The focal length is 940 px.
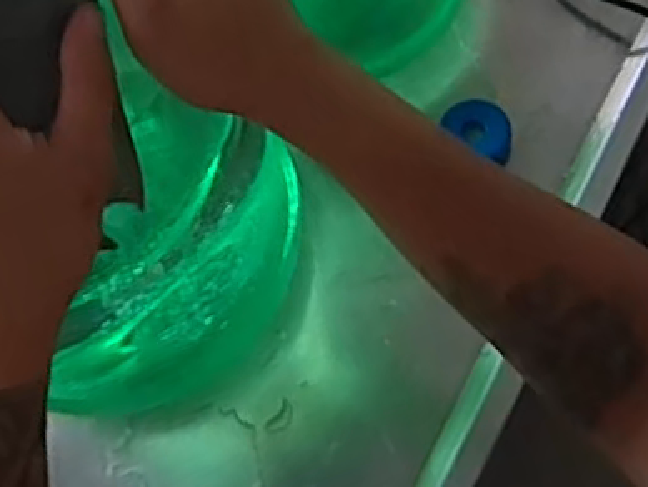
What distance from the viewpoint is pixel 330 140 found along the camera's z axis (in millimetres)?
388

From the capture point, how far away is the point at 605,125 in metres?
0.703

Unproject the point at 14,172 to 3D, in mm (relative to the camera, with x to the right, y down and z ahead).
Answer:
(-105, -26, 338)

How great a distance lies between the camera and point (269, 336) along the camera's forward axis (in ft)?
2.234

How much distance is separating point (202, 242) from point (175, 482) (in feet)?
0.524

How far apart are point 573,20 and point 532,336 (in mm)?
426

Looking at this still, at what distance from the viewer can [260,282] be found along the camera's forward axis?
0.677m

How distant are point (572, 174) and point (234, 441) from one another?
1.014 ft

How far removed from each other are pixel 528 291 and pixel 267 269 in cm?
30.7

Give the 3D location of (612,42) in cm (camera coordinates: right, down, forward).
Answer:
(23.7, -16.4, 73.5)

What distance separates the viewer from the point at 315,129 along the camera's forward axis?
0.385 meters

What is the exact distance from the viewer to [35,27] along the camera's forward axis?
35.3cm

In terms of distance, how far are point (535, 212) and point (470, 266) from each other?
0.037 metres

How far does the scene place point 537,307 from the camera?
39.8cm

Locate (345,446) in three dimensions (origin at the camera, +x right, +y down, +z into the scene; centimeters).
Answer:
(1.7, 13.4, 65.1)

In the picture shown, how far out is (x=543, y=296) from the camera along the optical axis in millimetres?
396

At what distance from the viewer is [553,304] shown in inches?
15.57
